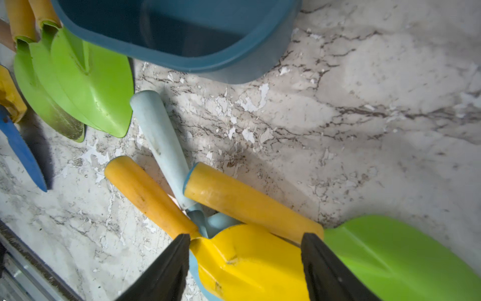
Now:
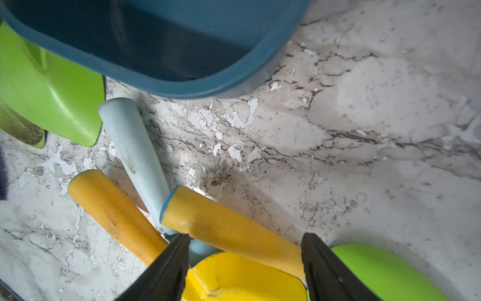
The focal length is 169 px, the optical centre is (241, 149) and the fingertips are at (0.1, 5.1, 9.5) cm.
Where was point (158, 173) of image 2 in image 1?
[180, 155]
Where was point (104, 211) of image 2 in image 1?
[134, 189]
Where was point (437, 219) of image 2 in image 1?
[455, 189]
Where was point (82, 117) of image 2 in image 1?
[115, 111]
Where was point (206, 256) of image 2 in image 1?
[224, 228]
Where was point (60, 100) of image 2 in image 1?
[98, 97]
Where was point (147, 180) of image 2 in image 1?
[171, 161]
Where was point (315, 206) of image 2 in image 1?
[327, 182]
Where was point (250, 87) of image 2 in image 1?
[260, 70]
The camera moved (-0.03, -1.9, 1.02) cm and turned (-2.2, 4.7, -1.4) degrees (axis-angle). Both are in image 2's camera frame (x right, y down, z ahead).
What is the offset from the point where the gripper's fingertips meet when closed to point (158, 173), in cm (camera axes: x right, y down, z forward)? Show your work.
In image 1: (180, 155)
Lens distortion: small
With the camera's turn undone = (180, 155) rotated by (2.2, -4.7, 1.4) degrees = (164, 147)
Shift in y = 147 - 173 = -26 px
Pixels from centre = 147 - 149 = -2 px
Depth = (focal length × move down - pixels from centre × move ahead) / shift = (169 × (-1.9) - (-2) × 1.02) / (-26) = (-321.1 - (-2.04)) / (-26) = -319.06 / (-26) = 12.3 cm
Right of the camera ≈ -6.0 cm
Down from the camera ≈ 1.6 cm
Offset = (right, down, depth) - fingertips = (-6.0, 1.6, 12.3) - (0.1, 5.1, 9.5) = (-6.1, -3.5, 2.8) cm
If I closed now, would that point be between the fingertips? no
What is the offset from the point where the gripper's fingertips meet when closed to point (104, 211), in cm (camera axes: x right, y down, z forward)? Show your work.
In image 1: (134, 189)
Lens distortion: small
With the camera's turn undone = (134, 189) rotated by (2.2, -4.7, 1.4) degrees = (114, 181)
Shift in y = 181 - 211 = -30 px
Pixels from centre = 181 - 149 = 32 px
Depth = (focal length × move down - pixels from centre × move ahead) / shift = (169 × (-1.9) - 32 × 1.02) / (-30) = (-321.1 - 32.64) / (-30) = -353.74 / (-30) = 11.8 cm
Right of the camera ≈ -9.6 cm
Down from the camera ≈ 4.0 cm
Offset = (right, down, depth) - fingertips = (-9.6, 4.0, 11.8) - (0.1, 5.1, 9.5) = (-9.7, -1.1, 2.3) cm
If I closed now, would that point be between the fingertips? no
